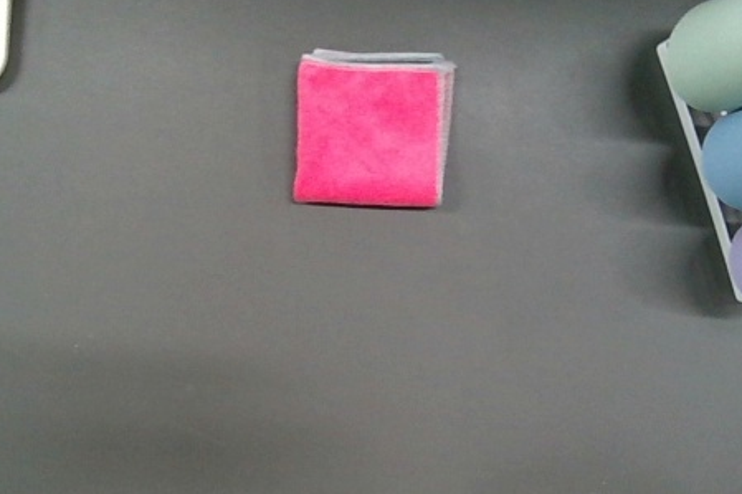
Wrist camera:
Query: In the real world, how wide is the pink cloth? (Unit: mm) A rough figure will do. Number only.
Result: 119
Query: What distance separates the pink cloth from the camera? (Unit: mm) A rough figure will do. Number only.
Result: 511
